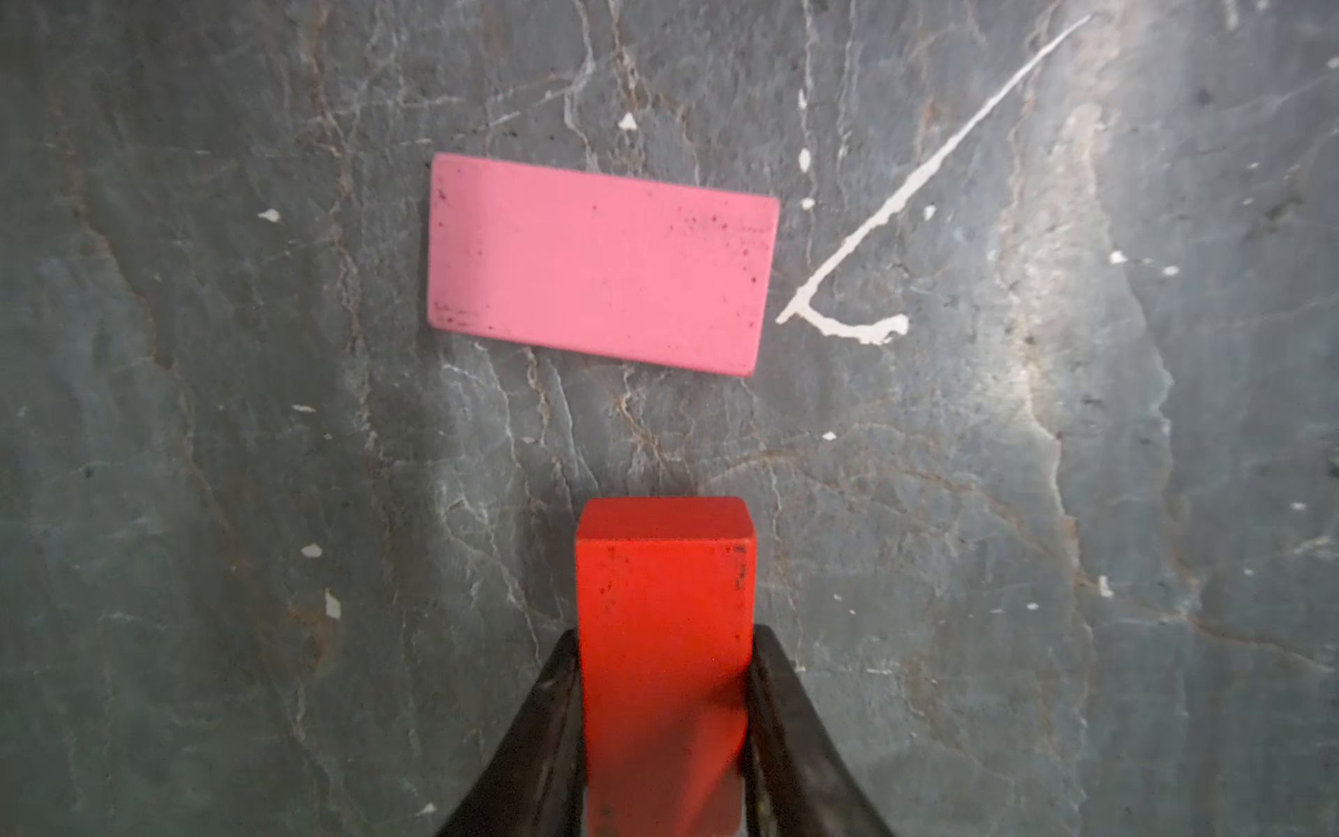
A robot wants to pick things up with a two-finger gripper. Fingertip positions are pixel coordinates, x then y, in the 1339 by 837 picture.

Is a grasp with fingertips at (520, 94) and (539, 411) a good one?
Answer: Yes

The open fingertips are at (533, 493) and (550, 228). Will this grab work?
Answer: No

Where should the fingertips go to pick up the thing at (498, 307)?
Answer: [[593, 407], [623, 119]]

